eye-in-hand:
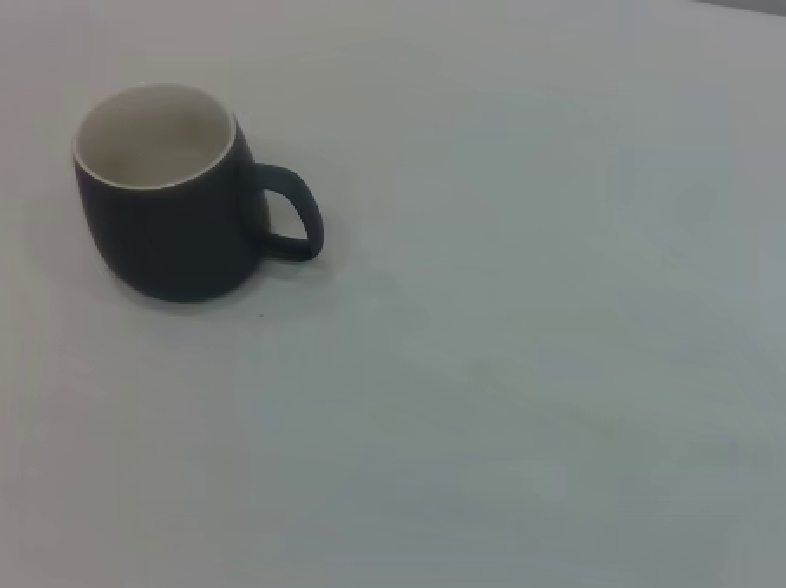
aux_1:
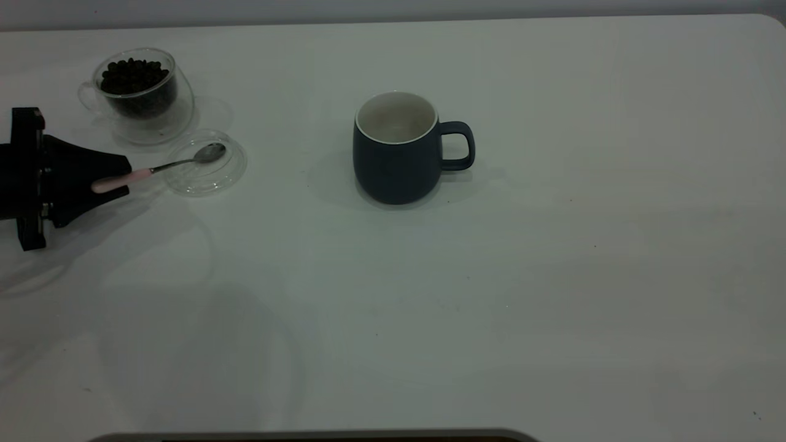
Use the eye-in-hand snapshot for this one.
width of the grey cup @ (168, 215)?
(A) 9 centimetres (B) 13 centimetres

(A)

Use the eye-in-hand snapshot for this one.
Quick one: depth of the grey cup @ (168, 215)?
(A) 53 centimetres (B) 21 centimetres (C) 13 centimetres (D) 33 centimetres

(A)

